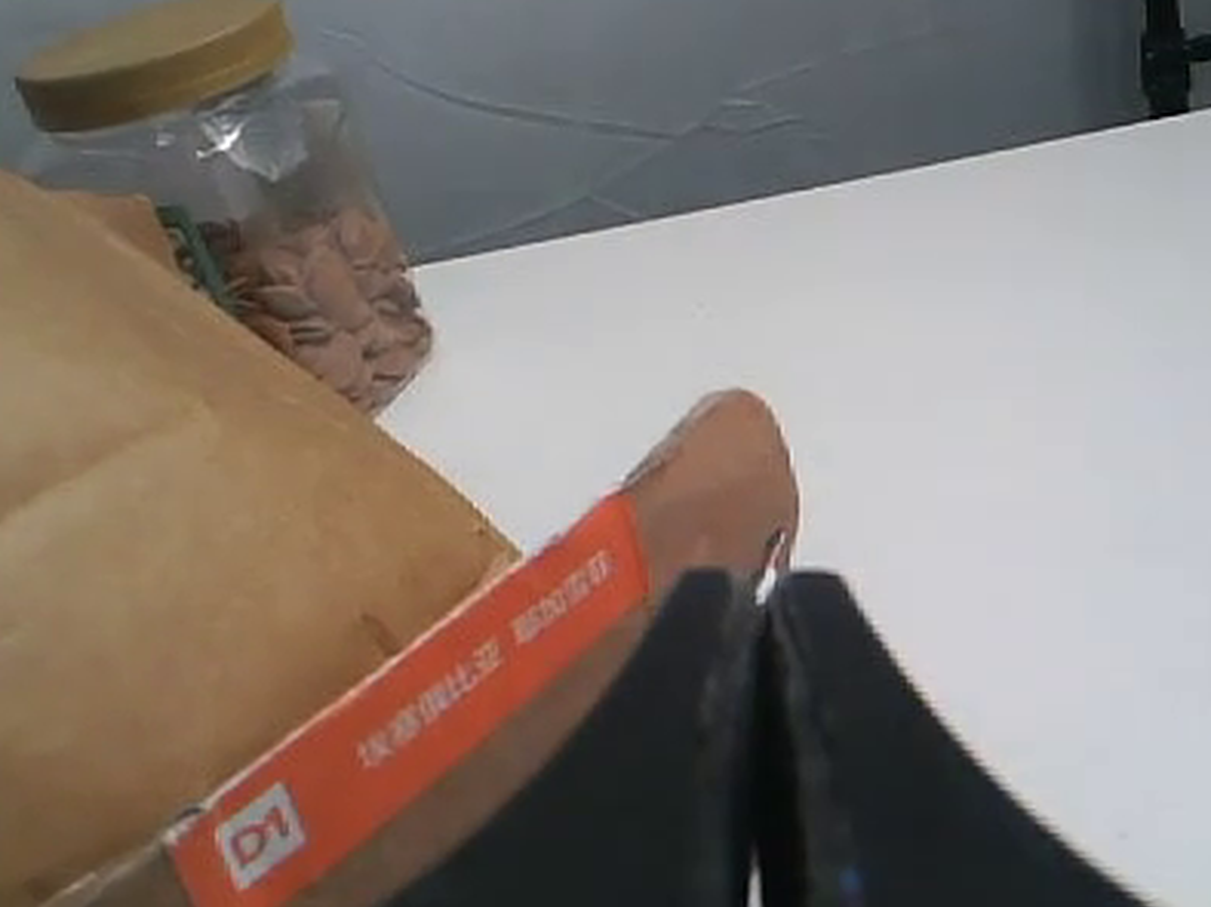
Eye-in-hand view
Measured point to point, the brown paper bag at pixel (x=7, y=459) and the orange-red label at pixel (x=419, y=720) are 15.2 cm apart.
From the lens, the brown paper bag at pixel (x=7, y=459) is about 29.4 cm away.
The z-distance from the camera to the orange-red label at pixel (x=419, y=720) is 18.3 cm.
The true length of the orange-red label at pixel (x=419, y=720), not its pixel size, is 7.1 cm.
